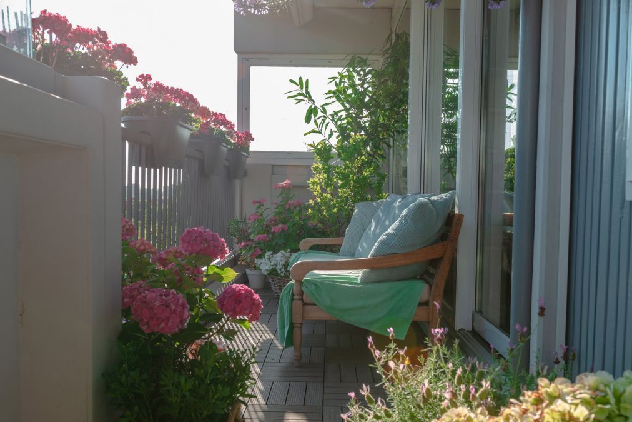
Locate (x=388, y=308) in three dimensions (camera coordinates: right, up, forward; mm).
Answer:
(365, -493, 2741)

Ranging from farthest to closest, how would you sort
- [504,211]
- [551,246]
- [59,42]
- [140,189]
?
1. [140,189]
2. [504,211]
3. [59,42]
4. [551,246]

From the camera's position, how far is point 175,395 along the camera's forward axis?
4.99ft

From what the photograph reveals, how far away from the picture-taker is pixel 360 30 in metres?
6.15

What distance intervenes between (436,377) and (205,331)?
73 centimetres

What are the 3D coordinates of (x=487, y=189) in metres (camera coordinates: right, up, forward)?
(0.87, 0.11, 2.75)

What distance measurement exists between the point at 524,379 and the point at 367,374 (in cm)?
135

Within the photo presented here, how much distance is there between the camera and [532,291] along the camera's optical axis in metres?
1.68

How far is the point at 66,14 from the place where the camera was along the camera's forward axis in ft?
6.65

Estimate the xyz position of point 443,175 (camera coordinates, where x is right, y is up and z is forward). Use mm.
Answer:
(851, 233, 3643)

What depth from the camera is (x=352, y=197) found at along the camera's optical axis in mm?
4718

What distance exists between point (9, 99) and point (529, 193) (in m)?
1.41

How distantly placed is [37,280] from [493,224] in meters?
2.00

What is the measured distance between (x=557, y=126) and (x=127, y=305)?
1.40 meters

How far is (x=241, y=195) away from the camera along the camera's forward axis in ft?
21.0

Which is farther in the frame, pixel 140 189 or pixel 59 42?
pixel 140 189

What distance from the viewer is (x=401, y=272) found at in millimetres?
2788

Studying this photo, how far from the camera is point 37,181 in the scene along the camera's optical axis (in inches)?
58.7

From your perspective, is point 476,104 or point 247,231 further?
point 247,231

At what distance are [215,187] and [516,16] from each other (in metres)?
3.22

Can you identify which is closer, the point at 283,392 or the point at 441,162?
the point at 283,392

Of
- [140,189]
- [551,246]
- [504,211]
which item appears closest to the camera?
[551,246]

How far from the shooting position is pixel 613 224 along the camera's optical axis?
1.33 m
